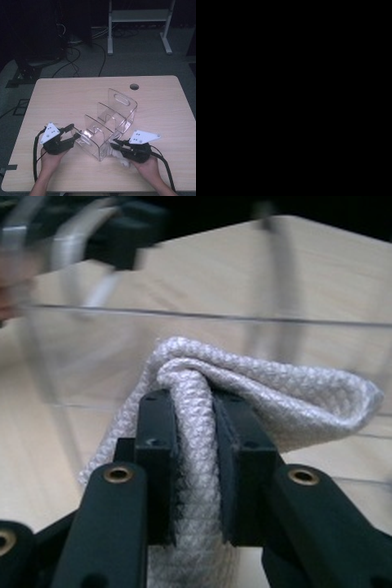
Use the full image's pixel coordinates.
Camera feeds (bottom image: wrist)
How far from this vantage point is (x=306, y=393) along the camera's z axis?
4.16 inches

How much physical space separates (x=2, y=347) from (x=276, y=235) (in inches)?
16.33

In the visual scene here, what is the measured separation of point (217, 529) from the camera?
0.267ft

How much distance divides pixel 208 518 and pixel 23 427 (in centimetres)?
19.4

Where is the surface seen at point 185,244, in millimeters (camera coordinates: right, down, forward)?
(-16, -212, 510)

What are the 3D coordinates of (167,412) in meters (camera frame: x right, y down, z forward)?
(-0.007, 0.005, 0.089)

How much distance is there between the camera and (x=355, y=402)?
0.10 m

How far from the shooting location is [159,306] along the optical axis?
36.6 cm

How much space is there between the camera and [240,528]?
0.08 metres

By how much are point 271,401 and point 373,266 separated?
41.9 cm

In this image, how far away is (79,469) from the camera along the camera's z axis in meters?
0.21

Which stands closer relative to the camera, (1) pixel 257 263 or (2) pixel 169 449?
(2) pixel 169 449

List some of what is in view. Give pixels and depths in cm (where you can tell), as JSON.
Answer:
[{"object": "woven cloth", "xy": [283, 405], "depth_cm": 10.2}, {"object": "clear wall", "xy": [301, 351]}]

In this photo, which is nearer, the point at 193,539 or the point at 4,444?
the point at 193,539

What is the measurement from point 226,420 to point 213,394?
0.67 inches

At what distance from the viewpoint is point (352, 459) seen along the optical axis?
0.22 m

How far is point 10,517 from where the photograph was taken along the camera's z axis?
18.2 cm
